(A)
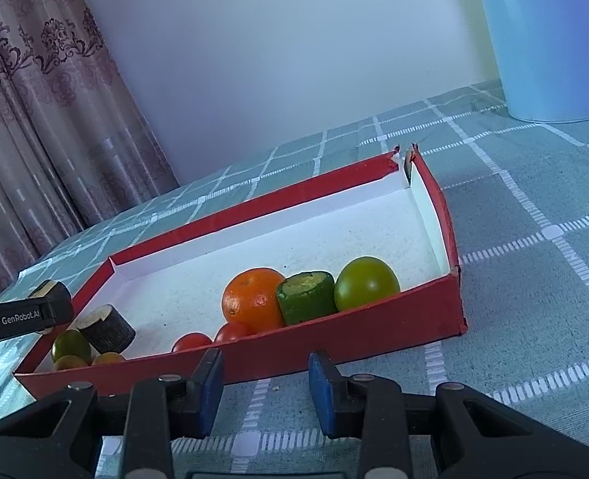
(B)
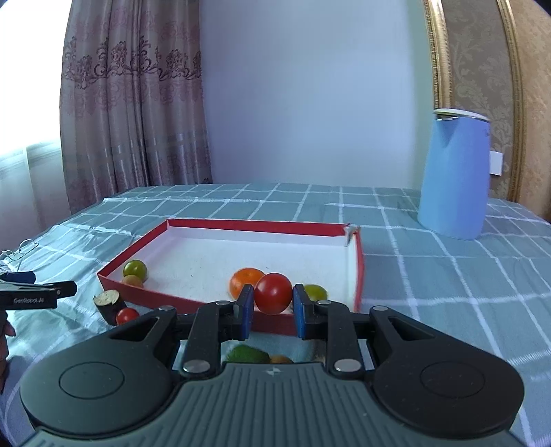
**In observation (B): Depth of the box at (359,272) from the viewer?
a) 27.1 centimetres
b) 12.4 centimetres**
a

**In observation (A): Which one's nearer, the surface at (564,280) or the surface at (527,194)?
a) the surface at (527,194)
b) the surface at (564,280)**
b

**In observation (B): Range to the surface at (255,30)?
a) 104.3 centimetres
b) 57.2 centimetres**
a

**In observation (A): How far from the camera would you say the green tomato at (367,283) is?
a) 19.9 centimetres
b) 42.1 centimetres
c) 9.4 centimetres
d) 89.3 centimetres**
a

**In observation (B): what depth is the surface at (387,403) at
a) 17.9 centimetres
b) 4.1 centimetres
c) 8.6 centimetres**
b

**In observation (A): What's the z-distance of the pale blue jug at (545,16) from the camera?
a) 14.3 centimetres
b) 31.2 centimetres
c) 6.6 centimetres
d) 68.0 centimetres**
b

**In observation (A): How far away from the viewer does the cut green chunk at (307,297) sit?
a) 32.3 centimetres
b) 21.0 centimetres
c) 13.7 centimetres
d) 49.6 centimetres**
b

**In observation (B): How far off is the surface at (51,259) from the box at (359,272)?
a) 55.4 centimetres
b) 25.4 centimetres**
a

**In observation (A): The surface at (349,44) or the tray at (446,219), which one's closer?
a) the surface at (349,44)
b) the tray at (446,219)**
b

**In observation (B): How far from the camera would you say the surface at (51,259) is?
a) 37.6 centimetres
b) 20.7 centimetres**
a

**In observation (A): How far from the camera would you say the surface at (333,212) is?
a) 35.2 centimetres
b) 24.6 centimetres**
a

